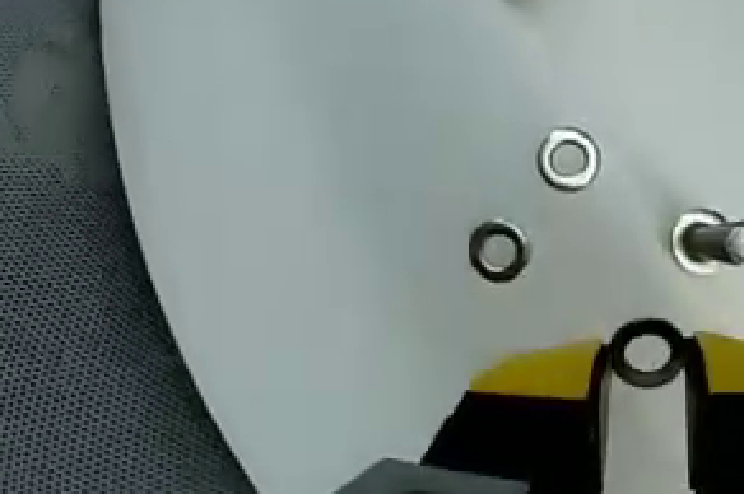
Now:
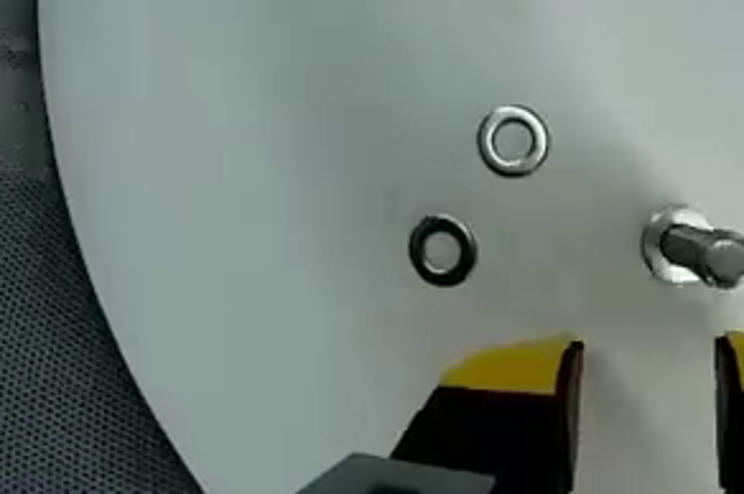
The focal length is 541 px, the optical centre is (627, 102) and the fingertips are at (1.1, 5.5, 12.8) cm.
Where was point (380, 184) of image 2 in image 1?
[440, 197]
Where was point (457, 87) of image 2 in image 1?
[518, 112]
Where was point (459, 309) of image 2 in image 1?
[512, 303]
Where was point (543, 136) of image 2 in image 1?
[595, 156]
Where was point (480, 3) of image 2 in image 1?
[544, 38]
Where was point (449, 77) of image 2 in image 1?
[511, 104]
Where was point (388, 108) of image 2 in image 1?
[455, 125]
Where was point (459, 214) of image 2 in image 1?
[515, 219]
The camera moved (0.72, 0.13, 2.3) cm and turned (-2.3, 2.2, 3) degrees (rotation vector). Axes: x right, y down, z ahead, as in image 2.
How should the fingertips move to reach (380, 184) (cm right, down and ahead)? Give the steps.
Same point in image 1: (440, 197)
Lens distortion: too large to triangulate
Estimated depth ≈ 13.9 cm
Right of the camera ≈ -6.9 cm
Down from the camera ≈ 2.3 cm
From the fingertips = (right, down, depth) − fingertips = (-6.9, 2.3, 13.9) − (1.1, 5.5, 12.8) = (-8.0, -3.2, 1.1) cm
If I closed now, would that point be between the fingertips? no
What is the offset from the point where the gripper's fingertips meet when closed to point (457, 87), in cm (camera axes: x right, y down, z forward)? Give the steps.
Same point in image 1: (518, 112)
Lens distortion: too large to triangulate
Estimated depth ≈ 14.6 cm
Right of the camera ≈ -4.8 cm
Down from the camera ≈ -0.4 cm
From the fingertips = (right, down, depth) − fingertips = (-4.8, -0.4, 14.6) − (1.1, 5.5, 12.8) = (-5.9, -5.9, 1.8) cm
If I closed now, would that point be between the fingertips? no
